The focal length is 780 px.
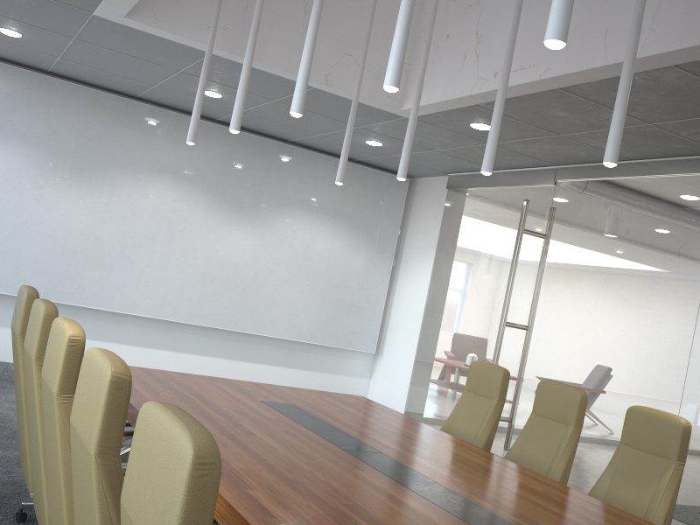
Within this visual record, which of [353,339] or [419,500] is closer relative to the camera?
[419,500]

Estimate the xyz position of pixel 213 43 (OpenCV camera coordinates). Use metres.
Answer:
(-1.07, -1.70, 6.03)

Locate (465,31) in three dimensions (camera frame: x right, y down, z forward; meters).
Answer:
(0.96, -1.93, 6.56)

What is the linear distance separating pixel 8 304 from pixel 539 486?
6.62m

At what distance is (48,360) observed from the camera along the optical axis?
10.3ft

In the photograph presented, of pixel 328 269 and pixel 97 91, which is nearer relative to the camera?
pixel 97 91

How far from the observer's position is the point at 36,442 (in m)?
3.66

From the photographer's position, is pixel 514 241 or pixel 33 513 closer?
pixel 33 513

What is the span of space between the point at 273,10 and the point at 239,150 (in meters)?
3.24

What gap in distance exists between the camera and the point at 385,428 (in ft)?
17.0

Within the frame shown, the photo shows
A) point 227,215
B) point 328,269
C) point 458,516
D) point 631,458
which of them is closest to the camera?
point 458,516

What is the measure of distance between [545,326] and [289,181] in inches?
149

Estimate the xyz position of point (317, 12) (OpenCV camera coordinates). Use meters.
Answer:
(-0.18, -1.36, 4.24)

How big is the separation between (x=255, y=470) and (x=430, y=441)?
6.28 ft

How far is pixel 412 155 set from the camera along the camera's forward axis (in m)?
9.38

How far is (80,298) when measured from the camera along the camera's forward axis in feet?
29.0

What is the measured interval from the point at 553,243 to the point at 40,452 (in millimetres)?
6037

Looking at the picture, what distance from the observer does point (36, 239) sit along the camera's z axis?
28.1ft

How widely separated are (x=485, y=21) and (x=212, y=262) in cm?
469

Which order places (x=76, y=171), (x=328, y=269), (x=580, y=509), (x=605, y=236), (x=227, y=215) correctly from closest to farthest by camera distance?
1. (x=580, y=509)
2. (x=605, y=236)
3. (x=76, y=171)
4. (x=227, y=215)
5. (x=328, y=269)

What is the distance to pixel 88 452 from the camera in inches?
86.9

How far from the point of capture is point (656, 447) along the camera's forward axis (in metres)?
4.63

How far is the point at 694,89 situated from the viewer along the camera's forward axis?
206 inches
